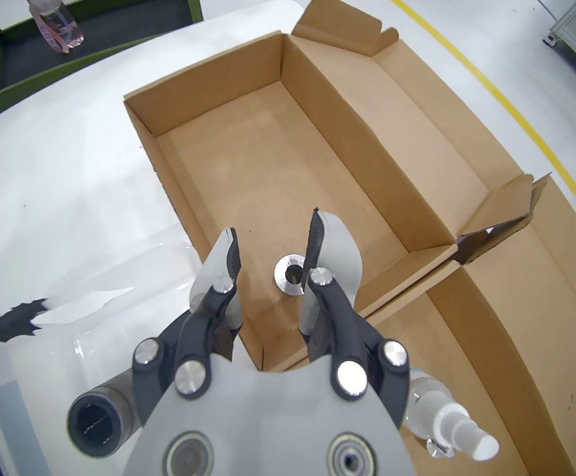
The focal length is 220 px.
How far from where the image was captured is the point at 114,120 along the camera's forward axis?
30.4cm

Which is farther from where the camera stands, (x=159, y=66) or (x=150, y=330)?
(x=159, y=66)

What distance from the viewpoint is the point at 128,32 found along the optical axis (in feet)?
2.031

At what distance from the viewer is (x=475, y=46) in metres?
1.321

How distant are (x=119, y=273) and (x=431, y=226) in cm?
34.7

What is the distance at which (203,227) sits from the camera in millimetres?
260

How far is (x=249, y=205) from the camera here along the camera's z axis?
267 millimetres

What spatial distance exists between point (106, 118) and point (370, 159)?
0.372 m

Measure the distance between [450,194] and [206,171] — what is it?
289 mm

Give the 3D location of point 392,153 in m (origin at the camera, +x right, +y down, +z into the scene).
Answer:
(0.114, -0.074, 0.211)

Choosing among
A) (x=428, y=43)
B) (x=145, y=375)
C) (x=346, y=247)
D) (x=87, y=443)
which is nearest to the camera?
(x=145, y=375)

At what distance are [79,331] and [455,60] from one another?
6.822ft

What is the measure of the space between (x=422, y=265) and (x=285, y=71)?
0.303 meters

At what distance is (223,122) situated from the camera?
298mm

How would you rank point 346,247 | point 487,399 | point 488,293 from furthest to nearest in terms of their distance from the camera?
point 487,399
point 488,293
point 346,247

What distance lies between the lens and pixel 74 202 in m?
0.271

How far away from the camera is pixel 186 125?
29.6 centimetres

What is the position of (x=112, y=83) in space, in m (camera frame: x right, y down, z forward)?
(-0.262, -0.227, 0.324)

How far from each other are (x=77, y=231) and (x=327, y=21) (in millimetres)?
423

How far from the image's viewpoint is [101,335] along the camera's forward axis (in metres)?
0.230

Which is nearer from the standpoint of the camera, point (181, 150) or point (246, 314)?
point (246, 314)

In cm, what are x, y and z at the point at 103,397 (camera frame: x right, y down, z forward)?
(-13.5, 13.2, 15.4)

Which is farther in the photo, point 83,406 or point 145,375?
point 83,406
